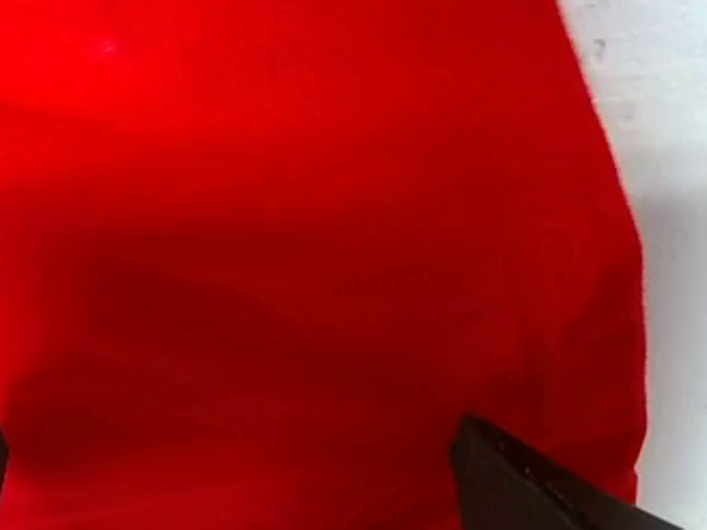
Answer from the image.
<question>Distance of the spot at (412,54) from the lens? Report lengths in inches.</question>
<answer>4.8</answer>
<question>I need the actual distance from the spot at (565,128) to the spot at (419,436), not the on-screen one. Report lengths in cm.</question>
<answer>5.9</answer>
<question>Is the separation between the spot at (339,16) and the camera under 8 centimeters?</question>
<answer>no</answer>
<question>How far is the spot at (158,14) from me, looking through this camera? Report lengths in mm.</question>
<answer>118</answer>
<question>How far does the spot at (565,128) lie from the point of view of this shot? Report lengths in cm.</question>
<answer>12.7</answer>
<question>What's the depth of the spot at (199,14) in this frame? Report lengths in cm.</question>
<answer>11.8</answer>
